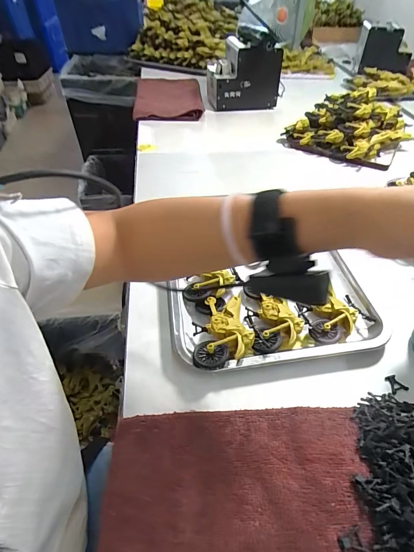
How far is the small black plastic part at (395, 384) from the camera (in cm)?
35.7
